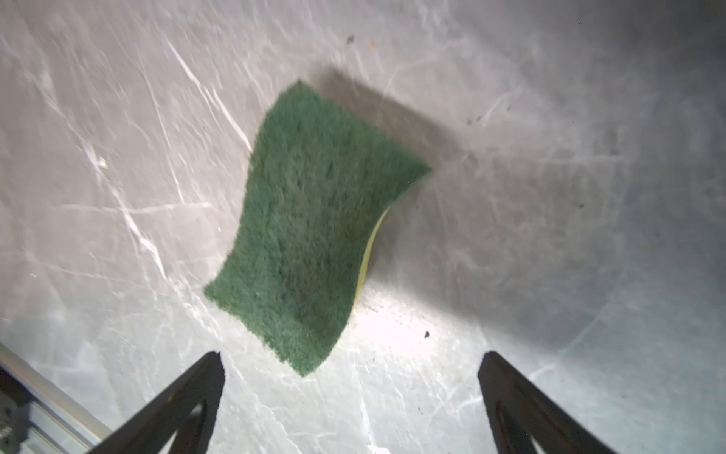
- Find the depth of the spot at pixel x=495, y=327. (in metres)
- 0.12 metres
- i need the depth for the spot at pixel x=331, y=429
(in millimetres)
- 152 millimetres
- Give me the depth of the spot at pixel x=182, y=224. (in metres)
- 0.16 metres
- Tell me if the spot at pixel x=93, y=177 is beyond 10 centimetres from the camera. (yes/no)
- Yes
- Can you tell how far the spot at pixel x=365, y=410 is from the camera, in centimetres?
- 14 centimetres
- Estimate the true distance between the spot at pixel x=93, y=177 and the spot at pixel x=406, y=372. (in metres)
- 0.24 metres
